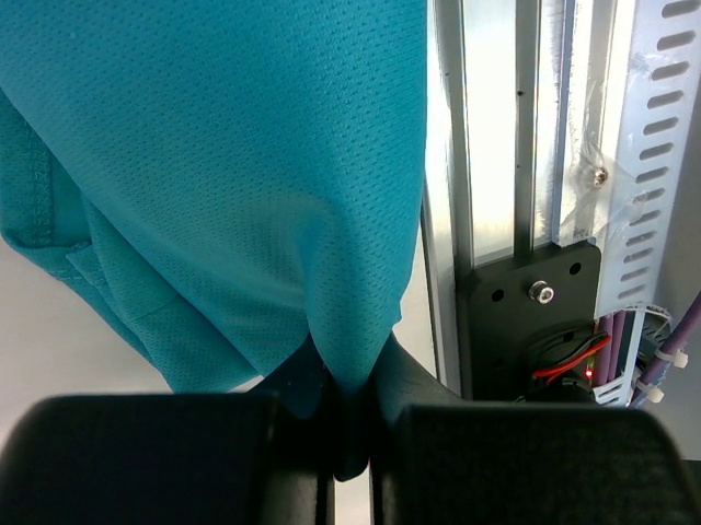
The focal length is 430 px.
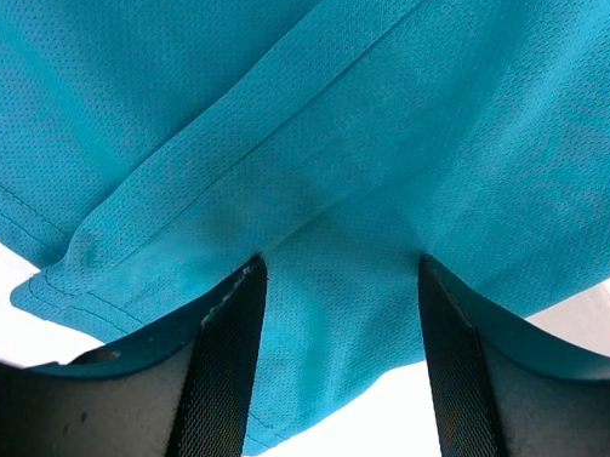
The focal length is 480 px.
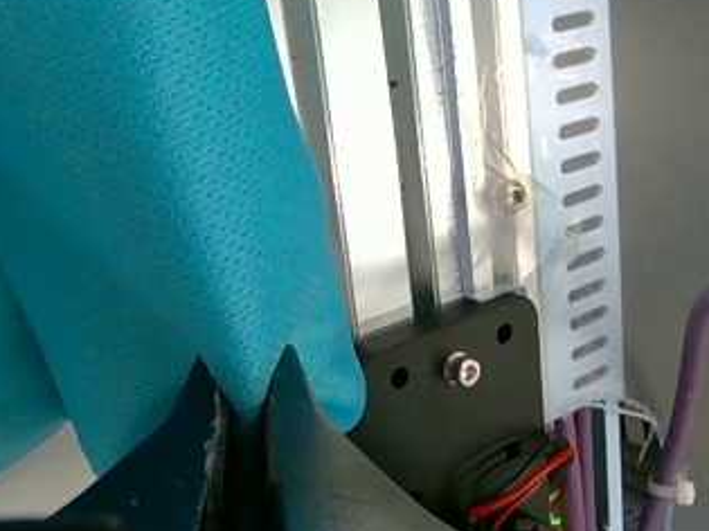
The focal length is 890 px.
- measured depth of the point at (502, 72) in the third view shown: 26 cm.
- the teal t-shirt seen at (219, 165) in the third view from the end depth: 10 cm.
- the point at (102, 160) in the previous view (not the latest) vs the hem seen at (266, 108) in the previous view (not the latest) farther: The point at (102, 160) in the previous view (not the latest).
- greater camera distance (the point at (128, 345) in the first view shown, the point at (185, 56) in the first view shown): The point at (128, 345) in the first view shown.
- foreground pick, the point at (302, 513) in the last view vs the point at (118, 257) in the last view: The point at (302, 513) in the last view.
